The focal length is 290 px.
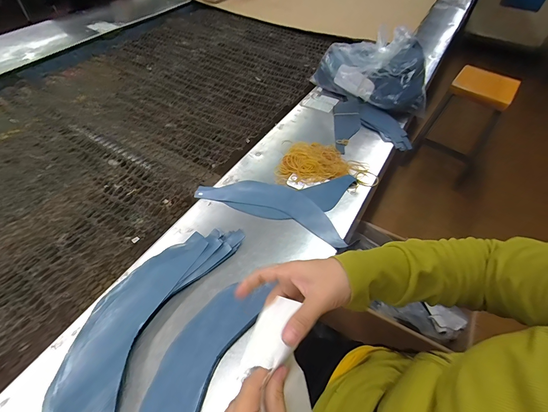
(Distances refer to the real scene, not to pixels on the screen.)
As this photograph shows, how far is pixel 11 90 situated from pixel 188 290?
0.823 metres

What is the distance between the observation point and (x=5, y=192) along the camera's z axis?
22.51 inches

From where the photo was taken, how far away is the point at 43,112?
0.728 metres

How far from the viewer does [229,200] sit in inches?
20.75

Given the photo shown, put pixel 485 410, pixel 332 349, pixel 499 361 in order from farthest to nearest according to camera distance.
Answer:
pixel 332 349, pixel 499 361, pixel 485 410

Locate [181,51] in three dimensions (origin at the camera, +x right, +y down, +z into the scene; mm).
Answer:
(-314, -522, 967)

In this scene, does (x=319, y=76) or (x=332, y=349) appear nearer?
(x=332, y=349)

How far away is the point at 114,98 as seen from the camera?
78.1 cm

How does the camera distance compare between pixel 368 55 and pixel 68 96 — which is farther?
pixel 68 96

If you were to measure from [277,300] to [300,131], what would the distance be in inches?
18.48

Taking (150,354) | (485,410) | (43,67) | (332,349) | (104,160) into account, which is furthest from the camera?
(43,67)

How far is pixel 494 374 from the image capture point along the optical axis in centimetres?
21.6

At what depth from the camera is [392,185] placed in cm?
188.2

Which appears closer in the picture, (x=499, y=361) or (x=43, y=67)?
(x=499, y=361)

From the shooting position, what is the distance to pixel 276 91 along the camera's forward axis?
841 millimetres

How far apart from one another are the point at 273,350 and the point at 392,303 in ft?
0.478

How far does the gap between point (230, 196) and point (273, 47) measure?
0.736 meters

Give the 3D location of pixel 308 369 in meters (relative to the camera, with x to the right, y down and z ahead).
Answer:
(0.053, 0.249, 0.437)

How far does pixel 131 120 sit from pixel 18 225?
0.340 meters

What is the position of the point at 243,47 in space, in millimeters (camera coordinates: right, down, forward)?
(-106, -555, 1004)

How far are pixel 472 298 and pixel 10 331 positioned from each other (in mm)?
610

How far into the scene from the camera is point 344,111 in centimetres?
71.4

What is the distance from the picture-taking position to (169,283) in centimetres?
40.7
